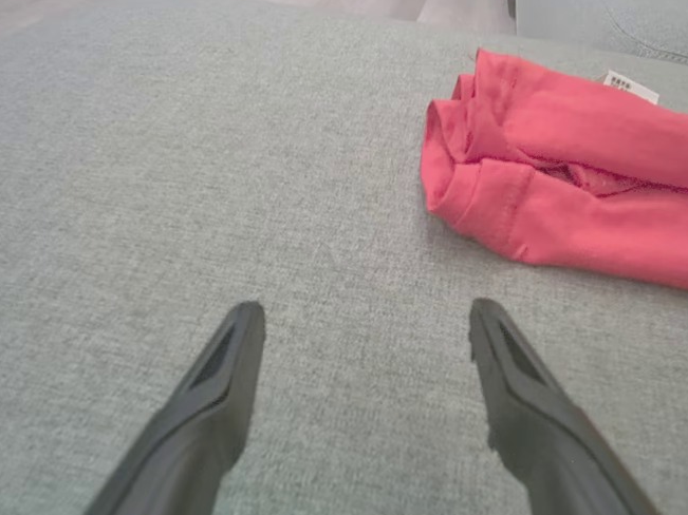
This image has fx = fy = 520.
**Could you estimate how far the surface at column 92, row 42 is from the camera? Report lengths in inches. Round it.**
12

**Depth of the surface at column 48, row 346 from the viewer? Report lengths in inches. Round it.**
5

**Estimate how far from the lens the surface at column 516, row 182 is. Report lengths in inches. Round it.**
6

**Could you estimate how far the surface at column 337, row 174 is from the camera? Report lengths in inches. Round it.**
8

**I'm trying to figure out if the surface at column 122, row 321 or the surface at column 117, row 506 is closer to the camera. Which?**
surface at column 117, row 506

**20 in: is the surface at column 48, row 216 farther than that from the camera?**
No.

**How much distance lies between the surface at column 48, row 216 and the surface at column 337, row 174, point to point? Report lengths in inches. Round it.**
4

